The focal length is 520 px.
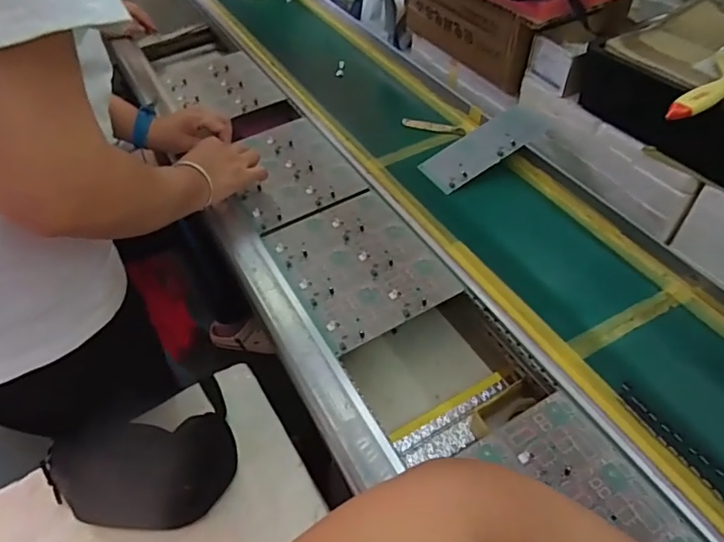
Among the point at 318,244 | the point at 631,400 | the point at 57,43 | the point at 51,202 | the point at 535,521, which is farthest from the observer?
the point at 318,244

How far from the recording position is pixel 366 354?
2.277 ft

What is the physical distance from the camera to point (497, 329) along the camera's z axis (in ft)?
1.960

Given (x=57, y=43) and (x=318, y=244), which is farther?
(x=318, y=244)

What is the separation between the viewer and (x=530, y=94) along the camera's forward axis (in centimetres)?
78.2

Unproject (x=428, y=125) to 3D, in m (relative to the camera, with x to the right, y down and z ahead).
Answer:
(0.105, -0.232, 0.831)

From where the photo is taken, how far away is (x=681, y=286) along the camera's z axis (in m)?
0.590

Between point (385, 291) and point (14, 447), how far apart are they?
122.4 cm

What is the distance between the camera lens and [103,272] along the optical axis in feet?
1.911

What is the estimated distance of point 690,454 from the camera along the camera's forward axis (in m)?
0.461

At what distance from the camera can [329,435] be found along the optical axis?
0.511m

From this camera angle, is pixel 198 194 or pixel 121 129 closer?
pixel 198 194

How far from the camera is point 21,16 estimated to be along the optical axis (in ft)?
0.990

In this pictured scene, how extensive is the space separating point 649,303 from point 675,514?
0.752ft

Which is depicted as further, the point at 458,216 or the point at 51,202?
the point at 458,216

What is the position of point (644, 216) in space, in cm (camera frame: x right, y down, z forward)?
(36.3, -7.0, 67.1)

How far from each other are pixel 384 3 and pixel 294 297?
653mm

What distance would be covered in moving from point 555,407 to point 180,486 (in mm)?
486

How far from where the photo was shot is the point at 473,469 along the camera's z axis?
0.315m

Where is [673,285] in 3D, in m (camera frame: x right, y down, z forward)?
(0.355, 0.017, 0.597)

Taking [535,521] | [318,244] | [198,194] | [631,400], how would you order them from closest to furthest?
[535,521]
[631,400]
[198,194]
[318,244]

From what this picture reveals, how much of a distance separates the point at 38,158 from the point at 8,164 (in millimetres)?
21
